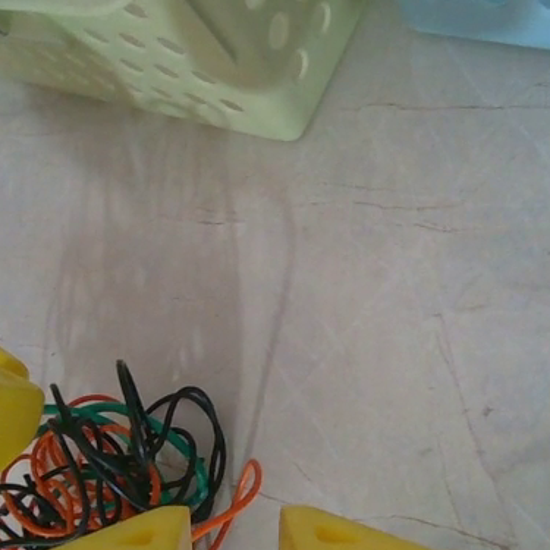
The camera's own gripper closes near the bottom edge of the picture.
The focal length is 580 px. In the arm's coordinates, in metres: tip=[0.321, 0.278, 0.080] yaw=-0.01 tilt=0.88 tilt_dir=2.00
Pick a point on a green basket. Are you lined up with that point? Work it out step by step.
Green basket: at (204, 40)
Going straight down, the gripper lands at: (351, 523)
Offset right in the picture ≈ -0.007 m
Offset up in the picture ≈ 0.105 m
Picture right, in the arm's axes = (cos(yaw), sin(yaw)) = (cos(-0.01), sin(-0.01)) = (1.000, -0.010)
Picture up, in the arm's axes = (-sin(yaw), cos(yaw)) = (0.010, 1.000)
Move = offset right × picture right + offset up × picture up = -0.007 × (1.000, -0.010) + 0.105 × (0.010, 1.000) = (-0.006, 0.105) m
Goal = tip + move = (0.321, 0.278) + (-0.006, 0.105) = (0.315, 0.383) m
Length of the move = √((-0.006)² + 0.105²) = 0.105 m
Lined up (within 0.02 m)? 0.105 ≥ 0.02, so no
